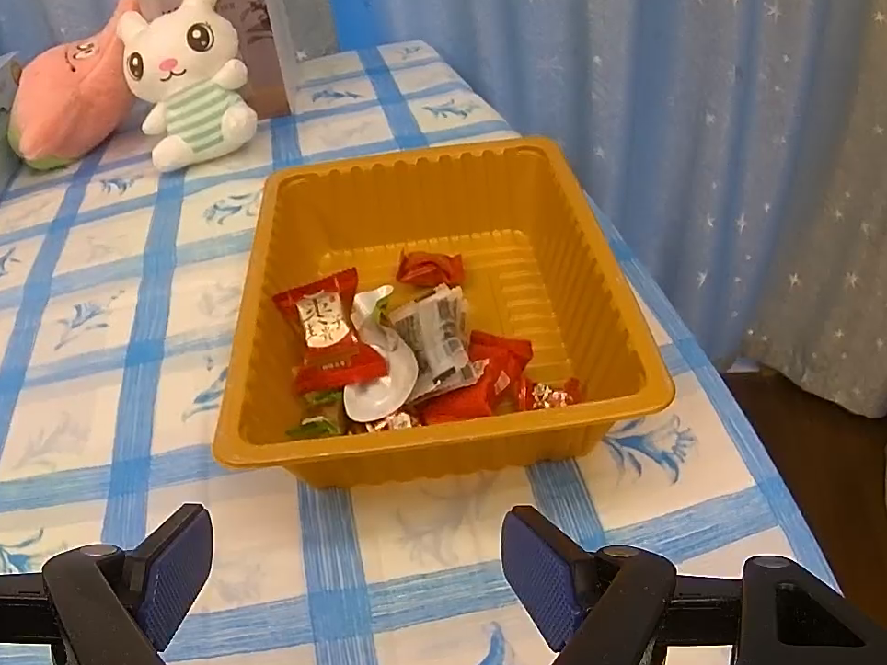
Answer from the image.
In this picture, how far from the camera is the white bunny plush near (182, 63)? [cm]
61 cm
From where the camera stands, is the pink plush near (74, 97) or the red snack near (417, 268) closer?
the red snack
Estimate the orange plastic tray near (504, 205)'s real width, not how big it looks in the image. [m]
0.22 m
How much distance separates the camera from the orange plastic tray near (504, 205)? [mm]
504 mm
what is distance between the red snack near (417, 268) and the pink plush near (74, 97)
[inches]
19 in
